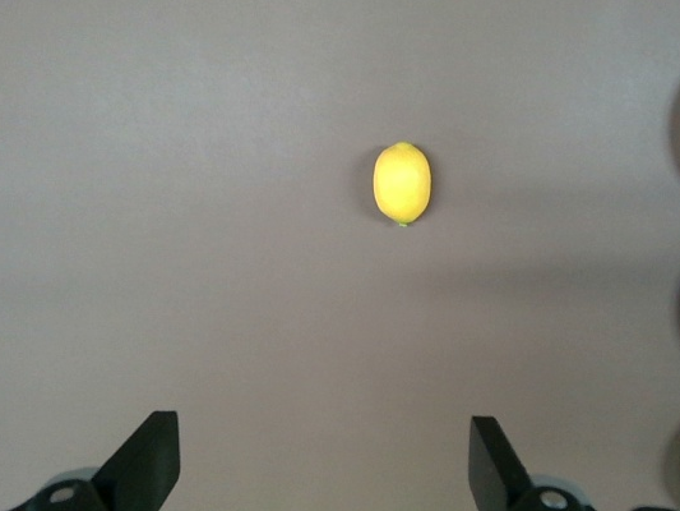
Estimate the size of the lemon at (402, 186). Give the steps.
Actual span ≈ 9.0 cm
Edges: (402, 142), (402, 225)
Apparent span = 225 - 142 = 83 px
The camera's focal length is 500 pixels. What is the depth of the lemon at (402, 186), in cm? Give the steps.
Depth = focal length × actual span / apparent span = 500 × 9.0 / 83 = 54.2 cm
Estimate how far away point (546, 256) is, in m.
0.591
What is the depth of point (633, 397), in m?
0.626
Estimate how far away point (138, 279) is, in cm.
61.6
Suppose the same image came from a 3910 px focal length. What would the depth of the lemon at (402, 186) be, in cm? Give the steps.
Depth = focal length × actual span / apparent span = 3910 × 9.0 / 83 = 424.0 cm
